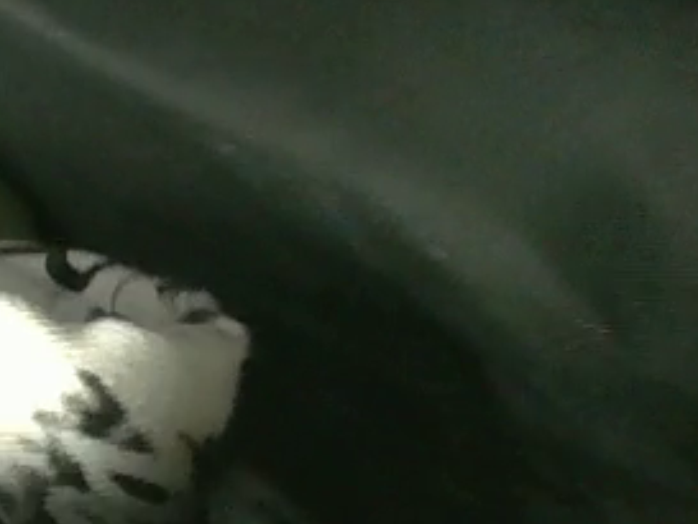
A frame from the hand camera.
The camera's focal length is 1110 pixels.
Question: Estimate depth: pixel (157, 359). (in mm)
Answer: 131 millimetres

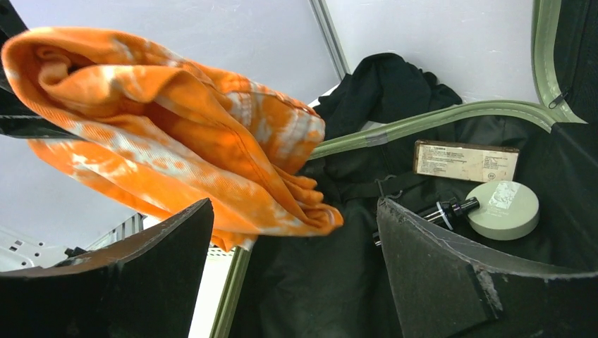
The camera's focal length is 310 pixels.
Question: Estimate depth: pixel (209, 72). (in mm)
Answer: 224 millimetres

